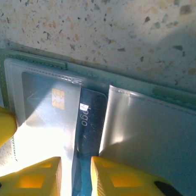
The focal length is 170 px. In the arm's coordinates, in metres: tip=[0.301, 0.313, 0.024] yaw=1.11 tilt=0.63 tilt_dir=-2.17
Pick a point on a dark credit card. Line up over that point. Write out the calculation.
Dark credit card: pixel (88, 123)
Spot straight below the gripper: (83, 157)
Error right in the image ~ 0.005 m
Error up in the image ~ 0.025 m
Image right, in the arm's axes = (cos(yaw), sin(yaw)) = (cos(1.11), sin(1.11)) = (0.445, 0.896)
Image up, in the arm's axes = (-sin(yaw), cos(yaw)) = (-0.896, 0.445)
Move = error right * image right + error up * image up = 0.005 * (0.445, 0.896) + 0.025 * (-0.896, 0.445) = (-0.020, 0.016) m
Goal = tip + move = (0.301, 0.313) + (-0.020, 0.016) = (0.281, 0.329) m
Length of the move = sqrt((-0.020)**2 + 0.016**2) = 0.026 m
Lined up before the move (within 0.02 m)? 0.026 >= 0.02, so no
